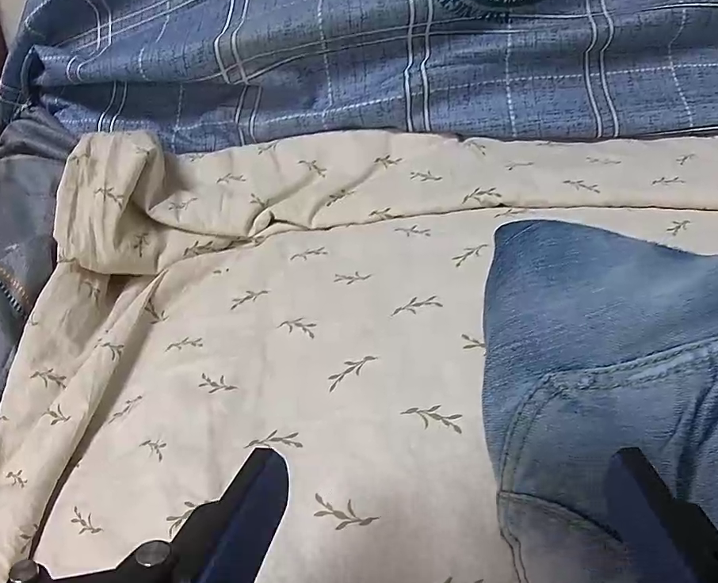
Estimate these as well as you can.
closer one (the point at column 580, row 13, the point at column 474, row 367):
point at column 474, row 367
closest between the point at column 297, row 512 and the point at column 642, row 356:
point at column 642, row 356
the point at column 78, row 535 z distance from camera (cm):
18.7
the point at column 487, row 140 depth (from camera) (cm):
37.3
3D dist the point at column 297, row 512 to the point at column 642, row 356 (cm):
14.1
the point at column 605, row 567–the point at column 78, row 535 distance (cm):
22.6
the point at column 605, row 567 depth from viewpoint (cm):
9.7
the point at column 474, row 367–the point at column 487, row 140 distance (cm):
23.1
